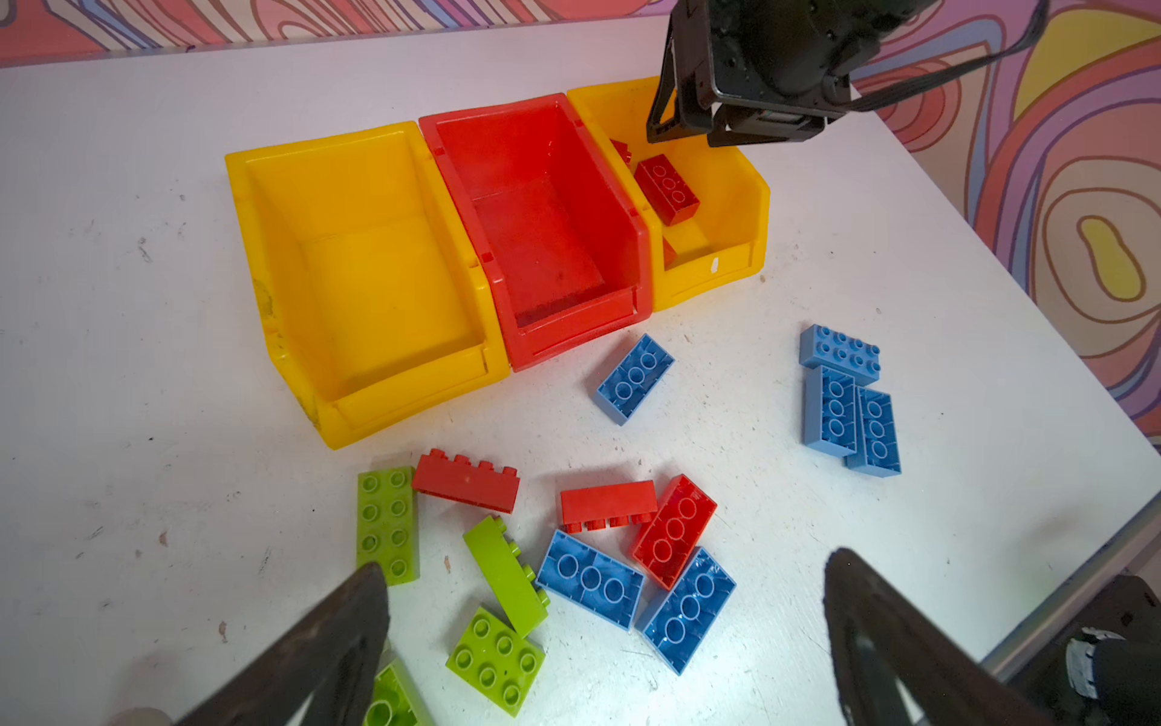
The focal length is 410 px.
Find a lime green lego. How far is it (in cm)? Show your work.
Pixel: (497, 661)
Endpoints: (463, 636), (531, 686)
Apparent size = sqrt((531 - 463)**2 + (686 - 636)**2) = 84 px
Real size ~ 4.7 cm
Depth = focal length * real size / apparent size = 410 * 4.7 / 84 = 22.9 cm
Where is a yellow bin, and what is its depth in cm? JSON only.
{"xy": [381, 326], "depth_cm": 31.1}
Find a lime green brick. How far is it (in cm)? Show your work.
Pixel: (389, 523)
Endpoints: (357, 528), (417, 525)
Apparent size = sqrt((417 - 357)**2 + (528 - 525)**2) = 60 px
Real size ~ 3.5 cm
Depth = focal length * real size / apparent size = 410 * 3.5 / 60 = 23.9 cm
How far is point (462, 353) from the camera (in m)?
0.27
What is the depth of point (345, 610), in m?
0.08
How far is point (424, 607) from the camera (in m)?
0.25
